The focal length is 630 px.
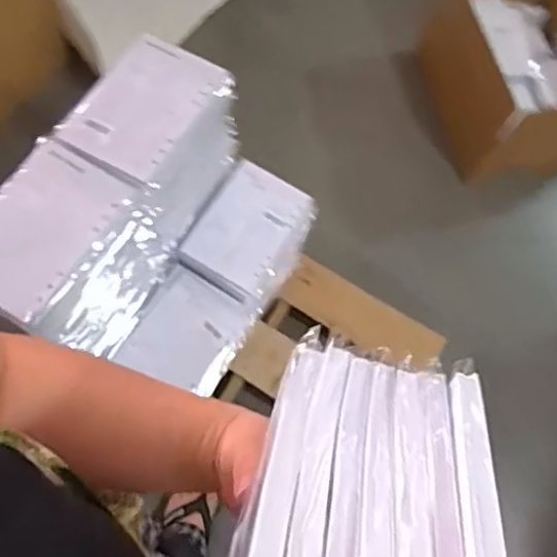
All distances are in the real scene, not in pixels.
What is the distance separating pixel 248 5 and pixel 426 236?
2.915ft

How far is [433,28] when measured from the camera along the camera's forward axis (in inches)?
68.08

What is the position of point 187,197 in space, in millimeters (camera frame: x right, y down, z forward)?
(-147, -133, 1011)

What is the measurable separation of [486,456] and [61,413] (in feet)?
0.920

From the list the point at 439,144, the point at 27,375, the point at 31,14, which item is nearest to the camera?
the point at 27,375

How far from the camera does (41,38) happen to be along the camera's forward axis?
5.026 ft

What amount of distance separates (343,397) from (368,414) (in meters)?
0.015

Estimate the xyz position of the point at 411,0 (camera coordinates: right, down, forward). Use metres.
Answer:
(0.393, -0.817, 1.755)

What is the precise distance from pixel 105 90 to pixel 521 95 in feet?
3.630

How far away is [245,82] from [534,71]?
815mm

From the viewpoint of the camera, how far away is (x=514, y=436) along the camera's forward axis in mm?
1881

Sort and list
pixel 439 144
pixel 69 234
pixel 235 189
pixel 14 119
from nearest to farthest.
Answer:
pixel 69 234 → pixel 235 189 → pixel 14 119 → pixel 439 144

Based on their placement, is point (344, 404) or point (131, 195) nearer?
point (344, 404)

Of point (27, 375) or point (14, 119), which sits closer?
point (27, 375)

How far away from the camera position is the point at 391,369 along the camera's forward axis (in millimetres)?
348

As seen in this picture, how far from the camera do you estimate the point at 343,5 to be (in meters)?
1.808

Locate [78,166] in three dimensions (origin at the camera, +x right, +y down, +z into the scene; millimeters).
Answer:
(-267, -151, 834)

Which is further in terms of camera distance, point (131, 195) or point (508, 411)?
point (508, 411)

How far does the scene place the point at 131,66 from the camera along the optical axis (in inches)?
34.41

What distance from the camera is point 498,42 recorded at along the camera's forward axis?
1.533m

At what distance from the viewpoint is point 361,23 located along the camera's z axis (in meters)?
1.788

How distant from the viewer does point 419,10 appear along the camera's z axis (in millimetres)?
1746

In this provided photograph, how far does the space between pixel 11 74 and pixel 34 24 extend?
153mm
